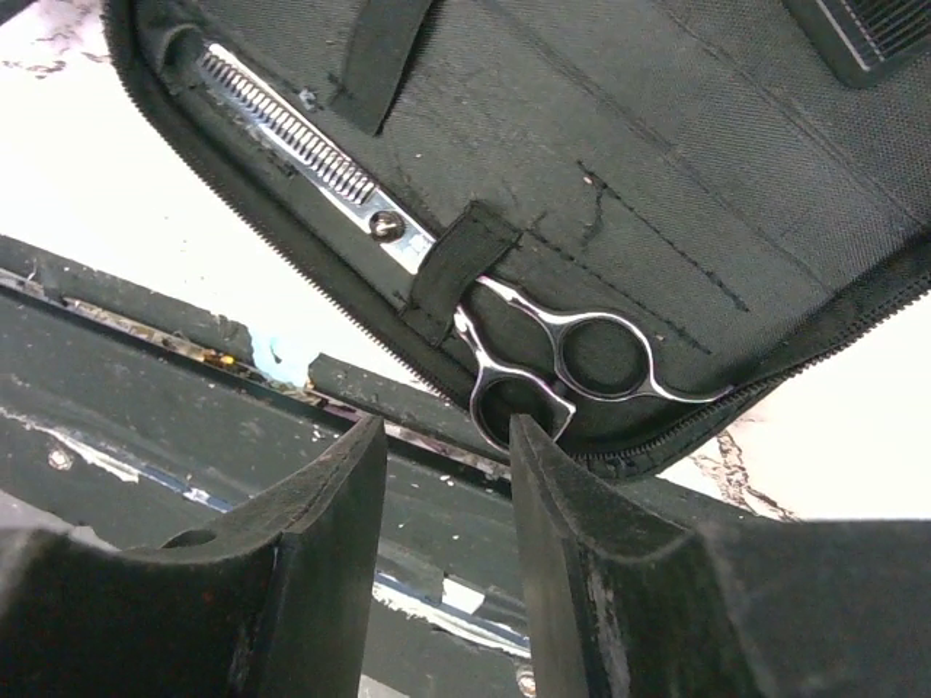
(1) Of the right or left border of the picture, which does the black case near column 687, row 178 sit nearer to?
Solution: right
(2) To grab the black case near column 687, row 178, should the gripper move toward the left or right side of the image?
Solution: right
